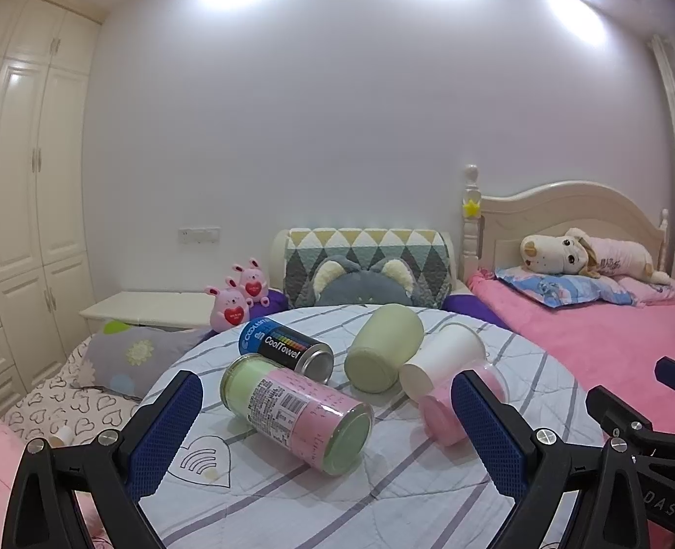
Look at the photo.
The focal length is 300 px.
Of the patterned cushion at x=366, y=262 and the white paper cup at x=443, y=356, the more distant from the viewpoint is the patterned cushion.
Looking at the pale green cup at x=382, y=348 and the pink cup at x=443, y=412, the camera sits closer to the pink cup.
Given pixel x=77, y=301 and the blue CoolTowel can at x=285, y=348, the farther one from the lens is pixel x=77, y=301.
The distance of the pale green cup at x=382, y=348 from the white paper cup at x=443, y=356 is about 0.067 m.
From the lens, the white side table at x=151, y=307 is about 1.275 m away.
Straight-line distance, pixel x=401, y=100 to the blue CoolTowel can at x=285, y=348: 1.265 m.
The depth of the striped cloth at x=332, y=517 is 0.163 m.
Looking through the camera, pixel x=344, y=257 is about 1.160 m away.
